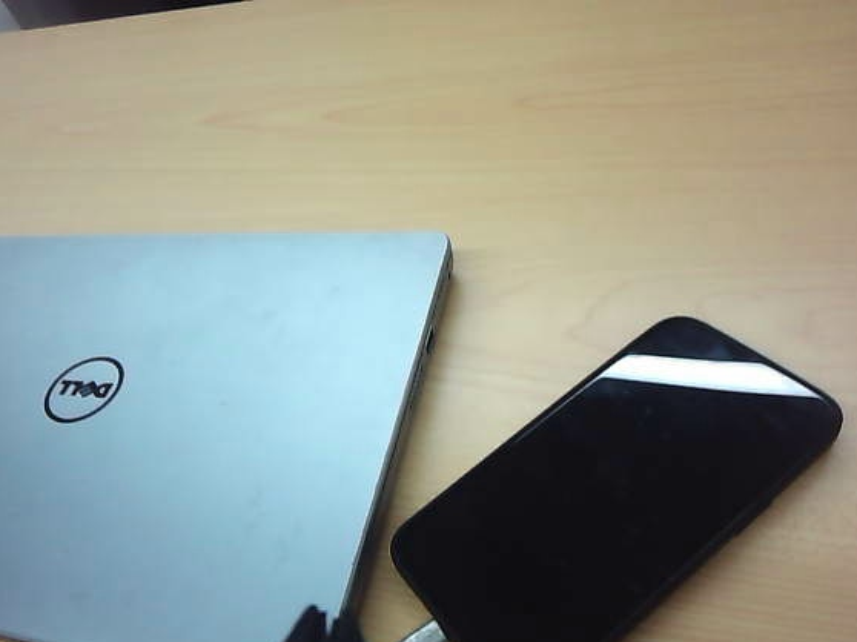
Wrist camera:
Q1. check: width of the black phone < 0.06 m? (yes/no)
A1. no

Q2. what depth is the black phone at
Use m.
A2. about 0.248 m

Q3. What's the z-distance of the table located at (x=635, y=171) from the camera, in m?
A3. about 0.388 m

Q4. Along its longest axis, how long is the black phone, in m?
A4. about 0.164 m

